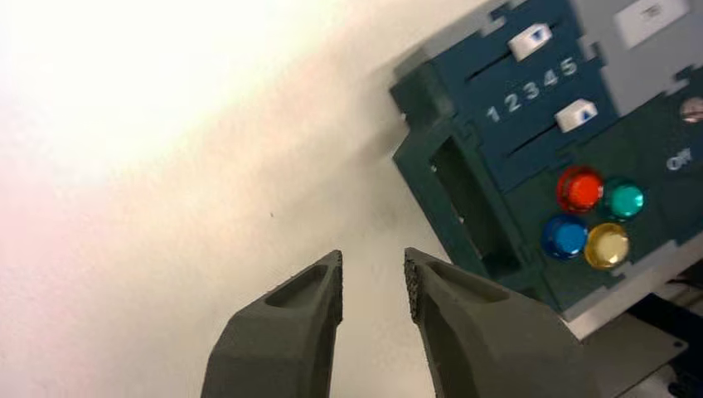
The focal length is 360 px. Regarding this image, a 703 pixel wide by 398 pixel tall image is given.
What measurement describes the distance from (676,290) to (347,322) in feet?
1.475

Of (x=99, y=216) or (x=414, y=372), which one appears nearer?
(x=99, y=216)

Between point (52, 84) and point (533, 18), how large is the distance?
346 millimetres

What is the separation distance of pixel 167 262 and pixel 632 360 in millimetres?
587

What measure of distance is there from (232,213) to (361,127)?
0.131m

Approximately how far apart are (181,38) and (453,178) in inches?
9.23

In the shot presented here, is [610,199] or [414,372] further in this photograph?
[414,372]

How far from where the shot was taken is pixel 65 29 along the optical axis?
0.267 meters

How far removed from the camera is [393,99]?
0.304 meters

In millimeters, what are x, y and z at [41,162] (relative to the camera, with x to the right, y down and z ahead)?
(-241, -29, 277)

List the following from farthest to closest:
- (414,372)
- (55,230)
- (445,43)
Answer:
1. (414,372)
2. (55,230)
3. (445,43)

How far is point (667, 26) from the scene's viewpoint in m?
0.236

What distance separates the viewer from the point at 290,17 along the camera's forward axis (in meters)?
0.286

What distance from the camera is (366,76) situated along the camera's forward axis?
301mm

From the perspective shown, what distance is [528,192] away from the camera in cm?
23.8

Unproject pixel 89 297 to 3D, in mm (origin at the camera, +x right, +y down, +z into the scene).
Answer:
(-217, 82, 295)

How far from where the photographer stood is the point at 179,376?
314 millimetres

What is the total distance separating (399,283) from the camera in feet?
1.080

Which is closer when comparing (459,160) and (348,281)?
(459,160)

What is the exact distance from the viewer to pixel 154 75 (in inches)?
11.00

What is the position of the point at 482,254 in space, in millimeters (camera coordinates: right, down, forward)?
(99, 42, 268)

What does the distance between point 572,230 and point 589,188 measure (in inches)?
1.15

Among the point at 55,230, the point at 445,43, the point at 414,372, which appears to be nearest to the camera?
the point at 445,43
